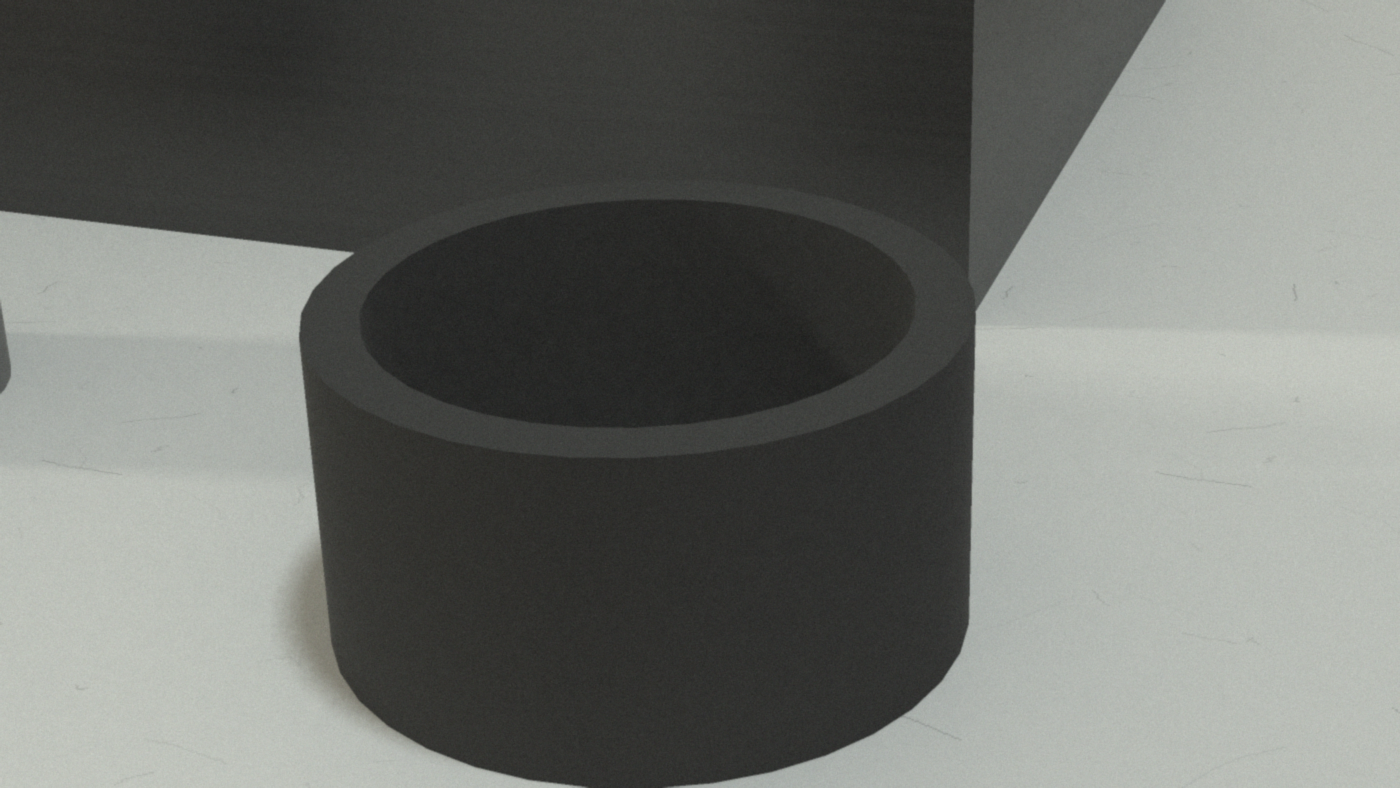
(1) Pick the nearer of the point at (581, 742) and the point at (735, 372).
Solution: Going with the point at (581, 742).
(2) Pick the nearer of the point at (510, 662) and the point at (549, 190).
Solution: Going with the point at (510, 662).
(3) Pick the nearer of the point at (605, 363) and the point at (897, 639).
Solution: Going with the point at (897, 639).
